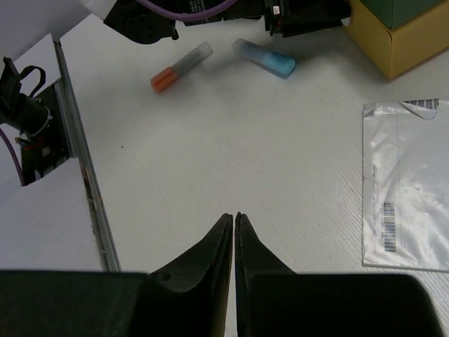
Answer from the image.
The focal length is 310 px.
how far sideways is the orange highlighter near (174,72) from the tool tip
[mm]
116 left
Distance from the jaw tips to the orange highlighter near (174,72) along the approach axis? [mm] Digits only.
381
